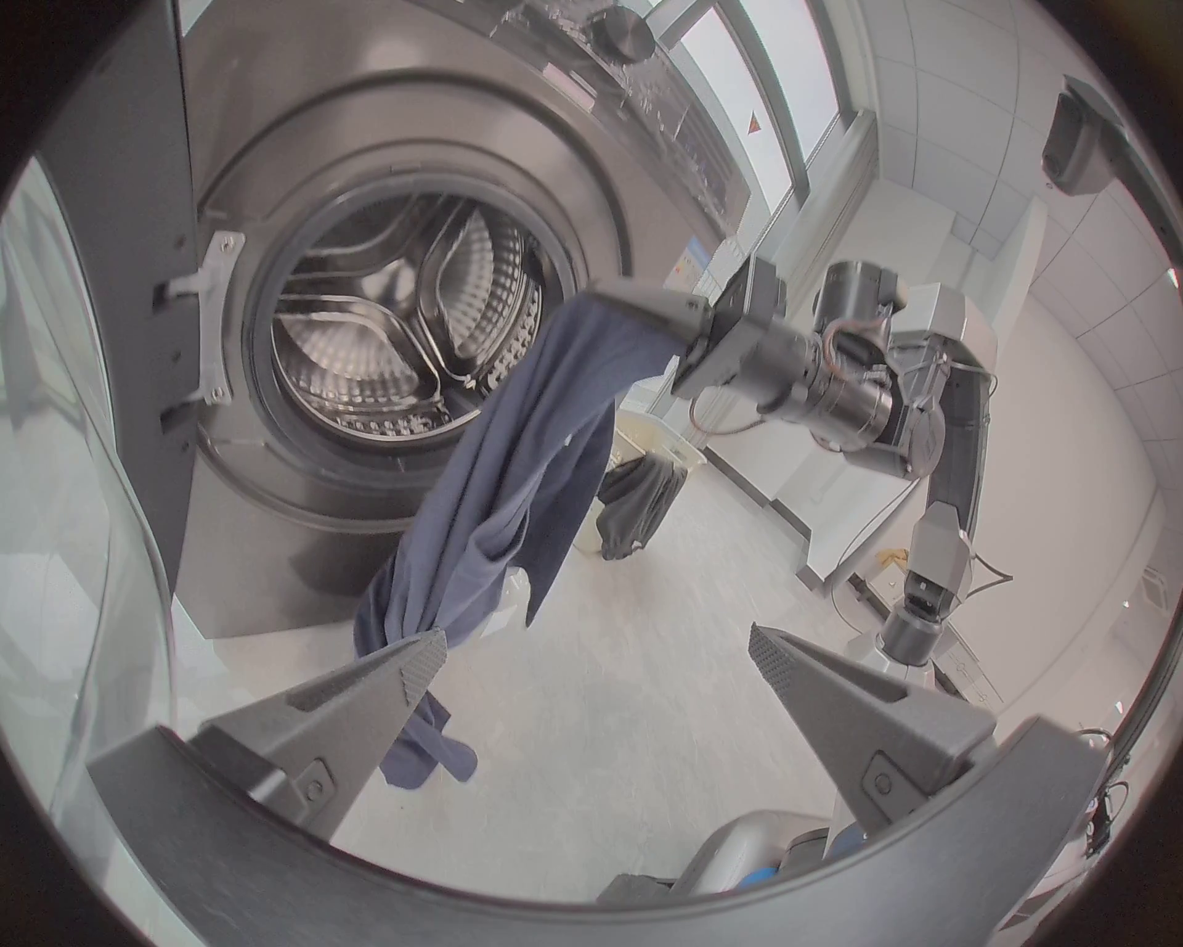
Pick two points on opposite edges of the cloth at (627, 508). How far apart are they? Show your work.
True size ≈ 26.9 cm
Edge pixels: (602, 554), (658, 455)
Size in the image = sqrt((658 - 602)^2 + (554 - 455)^2) = 114 px
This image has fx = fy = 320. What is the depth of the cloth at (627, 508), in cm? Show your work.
Distance from the camera = focal length * true size / size in the image = 320 * 26.9 / 114 = 75.5 cm
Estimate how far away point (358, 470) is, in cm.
29.1
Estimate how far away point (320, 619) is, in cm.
37.1
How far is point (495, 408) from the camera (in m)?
0.191
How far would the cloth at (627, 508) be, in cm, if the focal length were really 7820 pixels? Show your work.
Distance from the camera = focal length * true size / size in the image = 7820 * 26.9 / 114 = 1845.2 cm
